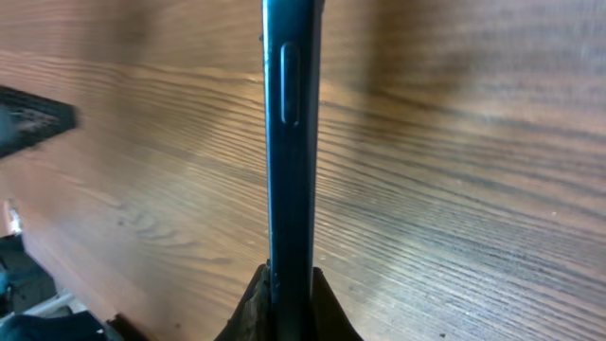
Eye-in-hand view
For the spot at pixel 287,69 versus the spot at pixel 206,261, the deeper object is the spot at pixel 206,261.
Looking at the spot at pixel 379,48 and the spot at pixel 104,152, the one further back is the spot at pixel 104,152.
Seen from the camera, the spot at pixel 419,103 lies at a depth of 6.3in.
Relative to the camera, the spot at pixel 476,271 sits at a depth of 6.4in.
